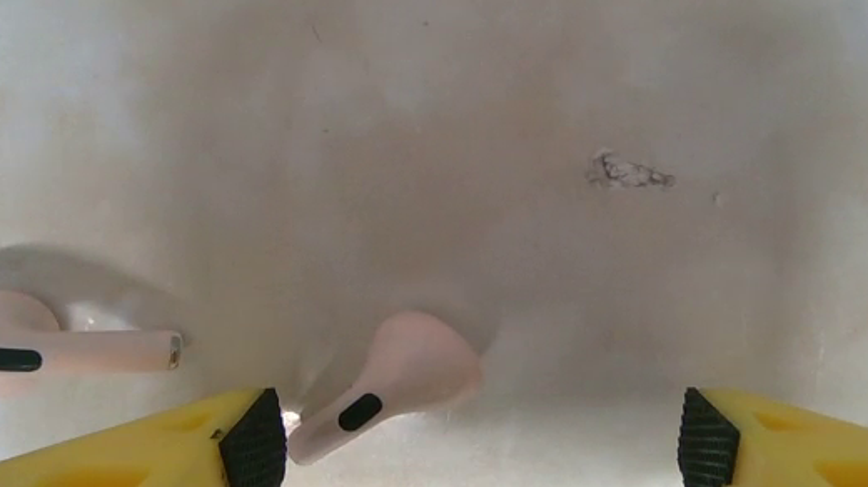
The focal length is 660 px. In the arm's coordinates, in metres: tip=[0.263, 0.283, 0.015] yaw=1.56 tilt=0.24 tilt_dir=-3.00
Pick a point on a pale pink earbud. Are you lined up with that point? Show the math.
Pale pink earbud: pixel (421, 366)
Going straight down, the gripper lands at: (485, 394)
Offset right in the image ≈ -0.009 m
Offset up in the image ≈ 0.007 m
Image right, in the arm's axes = (cos(yaw), sin(yaw)) = (cos(1.56), sin(1.56)) = (0.011, 1.000)
Image up, in the arm's axes = (-sin(yaw), cos(yaw)) = (-1.000, 0.011)
Move = offset right × image right + offset up × image up = -0.009 × (0.011, 1.000) + 0.007 × (-1.000, 0.011) = (-0.007, -0.009) m
Goal = tip + move = (0.263, 0.283) + (-0.007, -0.009) = (0.256, 0.274) m
Length of the move = √((-0.007)² + (-0.009)²) = 0.011 m
Lined up (within 0.02 m)? 0.011 < 0.02, so yes
